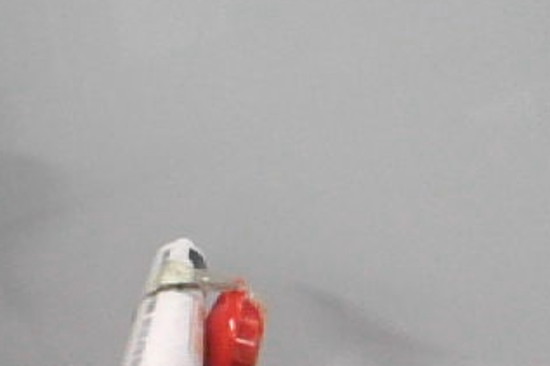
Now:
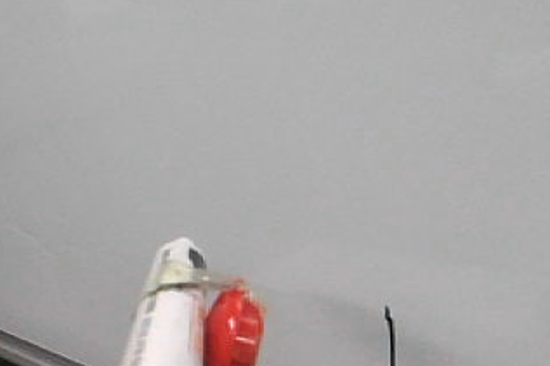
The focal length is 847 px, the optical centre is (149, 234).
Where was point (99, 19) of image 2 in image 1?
[145, 206]
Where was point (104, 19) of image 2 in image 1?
[151, 207]
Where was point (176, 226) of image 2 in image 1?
out of view
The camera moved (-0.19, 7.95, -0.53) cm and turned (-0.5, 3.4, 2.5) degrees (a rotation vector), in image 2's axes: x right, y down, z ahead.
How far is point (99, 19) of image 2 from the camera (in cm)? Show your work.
Match in image 1: (145, 206)
Lens distortion: small
With the camera's turn undone = (145, 206) rotated by (0.5, -3.4, -2.5) degrees = (93, 200)
Shift in y = 200 − 19 = 181 px
Pixels from centre = 200 − 234 = -34 px
Depth = (focal length × move down − pixels from centre × move ahead) / shift = (847 × 7.95 − (-34) × (-0.53)) / 181 = (6733.65 − 18.02) / 181 = 6715.63 / 181 = 37.1 cm
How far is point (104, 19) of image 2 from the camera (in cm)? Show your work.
Match in image 1: (151, 207)
Lens distortion: small
With the camera's turn undone = (151, 207) rotated by (0.5, -3.4, -2.5) degrees = (99, 201)
Shift in y = 201 − 19 = 182 px
Pixels from centre = 201 − 234 = -33 px
Depth = (focal length × move down − pixels from centre × move ahead) / shift = (847 × 7.95 − (-33) × (-0.53)) / 182 = (6733.65 − 17.49) / 182 = 6716.16 / 182 = 36.9 cm
